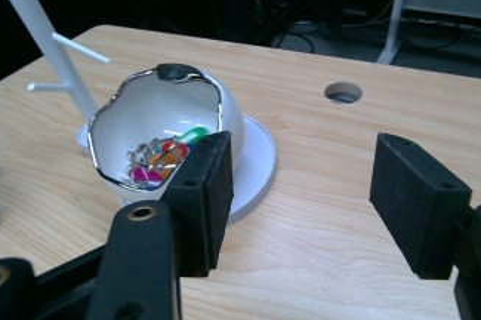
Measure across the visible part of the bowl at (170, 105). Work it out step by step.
Actual span ≈ 13.1 cm
Opposite edges: (92, 158), (234, 101)
Span in pixels = sqrt((234 - 92)^2 + (158 - 101)^2) = 153 px
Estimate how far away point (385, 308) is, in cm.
23.9
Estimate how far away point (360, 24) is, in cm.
193.6
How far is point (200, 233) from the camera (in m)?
0.074
